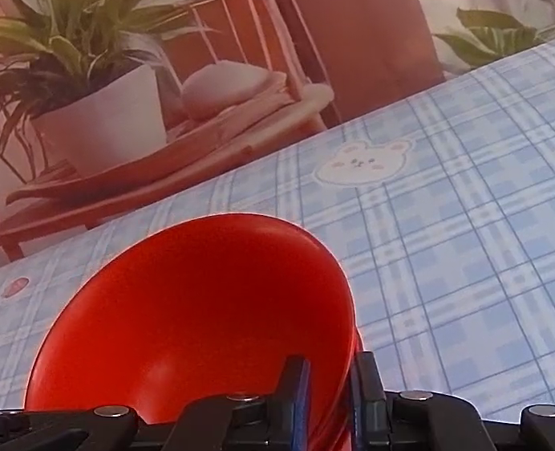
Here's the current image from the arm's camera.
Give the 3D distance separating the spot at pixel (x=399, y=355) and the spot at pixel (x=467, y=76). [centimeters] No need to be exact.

about 25 cm

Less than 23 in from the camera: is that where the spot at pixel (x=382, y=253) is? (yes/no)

yes

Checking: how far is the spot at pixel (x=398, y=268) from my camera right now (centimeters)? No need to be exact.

about 29 cm

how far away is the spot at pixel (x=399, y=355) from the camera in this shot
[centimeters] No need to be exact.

about 25 cm

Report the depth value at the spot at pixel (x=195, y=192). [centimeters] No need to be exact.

about 45 cm

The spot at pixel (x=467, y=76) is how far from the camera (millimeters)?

about 418 mm

